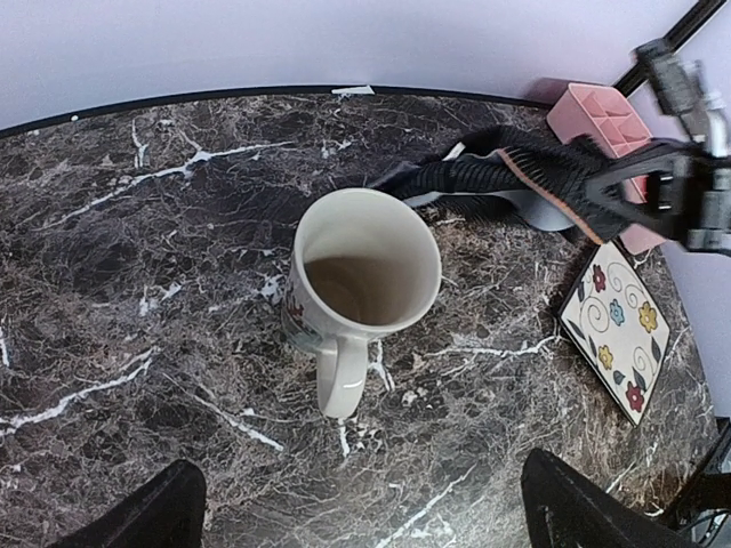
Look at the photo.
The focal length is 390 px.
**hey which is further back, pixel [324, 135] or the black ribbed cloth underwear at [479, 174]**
Pixel [324, 135]

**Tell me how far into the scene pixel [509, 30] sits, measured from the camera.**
Roughly 45.7 centimeters

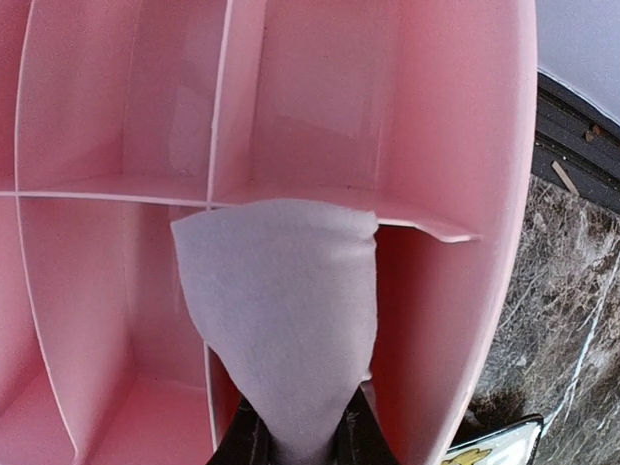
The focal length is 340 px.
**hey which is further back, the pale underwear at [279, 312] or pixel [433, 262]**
Pixel [433, 262]

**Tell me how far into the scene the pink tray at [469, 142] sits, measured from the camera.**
Roughly 7.2 centimeters

